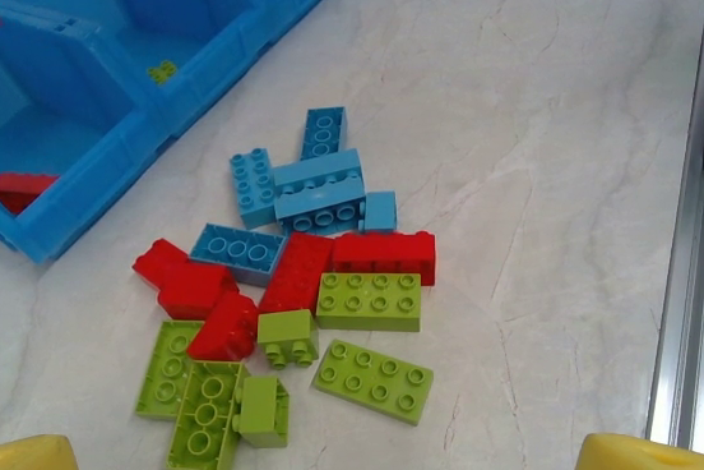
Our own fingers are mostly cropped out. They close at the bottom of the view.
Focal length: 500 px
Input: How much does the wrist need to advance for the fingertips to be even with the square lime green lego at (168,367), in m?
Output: 0.193m
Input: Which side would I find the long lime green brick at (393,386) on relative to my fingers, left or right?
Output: Right
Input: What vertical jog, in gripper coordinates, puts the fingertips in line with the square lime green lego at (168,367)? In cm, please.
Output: Down: 12.2cm
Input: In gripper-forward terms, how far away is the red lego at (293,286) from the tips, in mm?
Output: 218mm
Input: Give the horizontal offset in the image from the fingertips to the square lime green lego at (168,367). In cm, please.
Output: Left: 9.8cm
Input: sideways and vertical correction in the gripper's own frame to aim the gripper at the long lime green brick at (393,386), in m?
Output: Right: 0.041m / down: 0.112m
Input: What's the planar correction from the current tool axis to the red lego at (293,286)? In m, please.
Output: Left: 0.018m / down: 0.078m
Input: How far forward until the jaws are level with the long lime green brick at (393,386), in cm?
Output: 16.1cm
